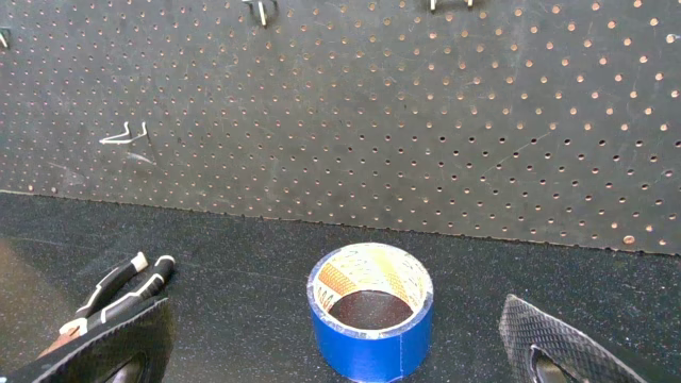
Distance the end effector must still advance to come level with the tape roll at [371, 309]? 13.9cm.
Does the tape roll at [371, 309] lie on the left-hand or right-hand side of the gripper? Right.
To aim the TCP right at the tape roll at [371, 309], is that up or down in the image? Down.
